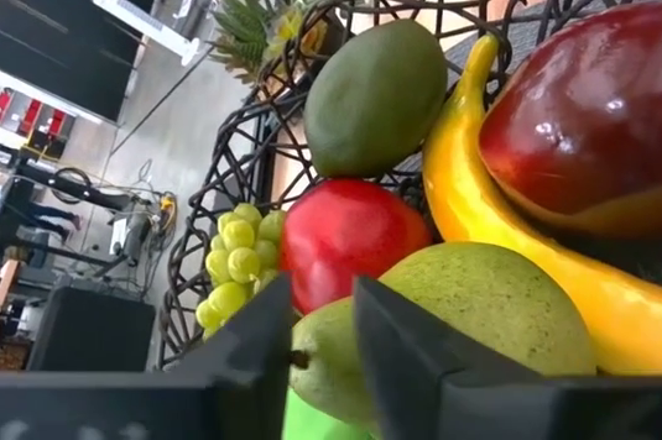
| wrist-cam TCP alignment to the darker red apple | Right by 7.9 cm, up by 3.9 cm |
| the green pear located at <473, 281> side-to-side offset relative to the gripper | Right by 4.4 cm |
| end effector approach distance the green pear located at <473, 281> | 0.7 cm |
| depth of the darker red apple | 12.1 cm |
